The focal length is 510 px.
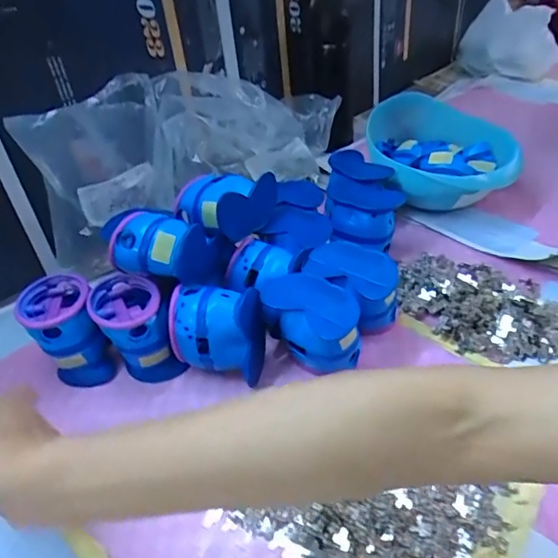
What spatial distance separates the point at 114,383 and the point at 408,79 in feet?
2.97

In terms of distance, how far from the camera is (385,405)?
0.917 ft

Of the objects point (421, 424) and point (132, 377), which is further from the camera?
point (132, 377)

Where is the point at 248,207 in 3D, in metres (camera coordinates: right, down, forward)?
(-0.033, -0.077, 0.542)

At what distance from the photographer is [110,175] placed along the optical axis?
613 mm

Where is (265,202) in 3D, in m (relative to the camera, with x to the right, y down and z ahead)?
(-0.016, -0.087, 0.575)

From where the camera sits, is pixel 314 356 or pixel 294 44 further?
pixel 294 44

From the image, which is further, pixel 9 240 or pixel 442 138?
pixel 442 138

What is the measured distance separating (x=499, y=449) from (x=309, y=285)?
25.4 centimetres

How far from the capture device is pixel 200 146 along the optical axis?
656 mm

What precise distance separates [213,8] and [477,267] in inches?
18.65

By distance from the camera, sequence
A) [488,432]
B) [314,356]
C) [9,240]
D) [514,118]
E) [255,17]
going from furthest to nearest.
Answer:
[514,118] → [255,17] → [9,240] → [314,356] → [488,432]

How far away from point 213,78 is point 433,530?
57.3 cm

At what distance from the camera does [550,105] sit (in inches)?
38.88

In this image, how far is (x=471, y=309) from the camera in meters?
0.53

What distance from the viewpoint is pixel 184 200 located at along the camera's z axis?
0.55m

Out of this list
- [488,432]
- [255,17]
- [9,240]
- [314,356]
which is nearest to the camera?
[488,432]

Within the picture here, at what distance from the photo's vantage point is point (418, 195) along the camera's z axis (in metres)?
0.66

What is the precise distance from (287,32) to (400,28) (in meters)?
0.33

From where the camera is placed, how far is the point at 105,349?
1.685 feet

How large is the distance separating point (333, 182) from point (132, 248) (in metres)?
0.29

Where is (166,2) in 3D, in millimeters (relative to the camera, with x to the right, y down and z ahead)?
(-137, -335, 607)

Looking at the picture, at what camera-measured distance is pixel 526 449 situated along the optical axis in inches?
9.98
